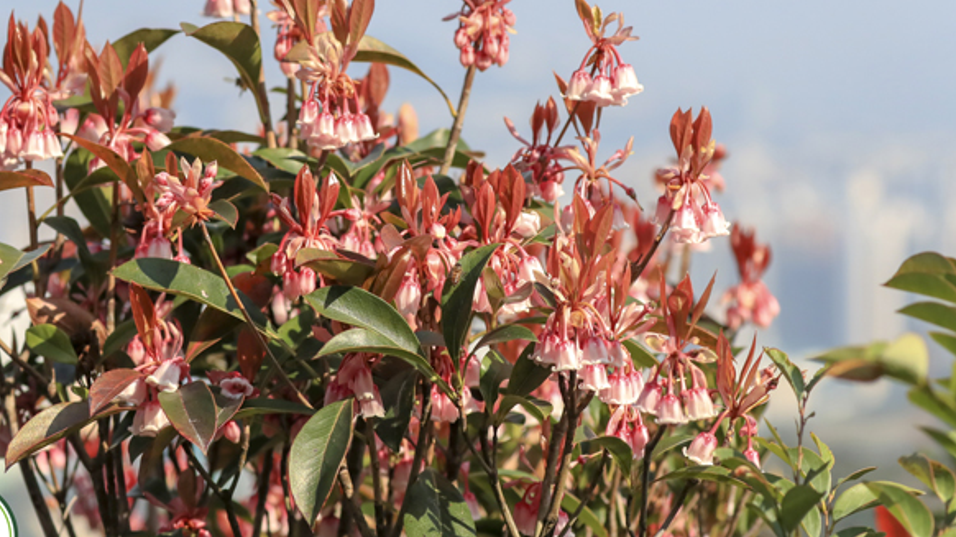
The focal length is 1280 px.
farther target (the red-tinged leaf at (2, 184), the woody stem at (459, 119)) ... woody stem
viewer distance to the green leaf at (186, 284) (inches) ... 18
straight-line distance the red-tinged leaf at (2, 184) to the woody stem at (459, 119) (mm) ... 193
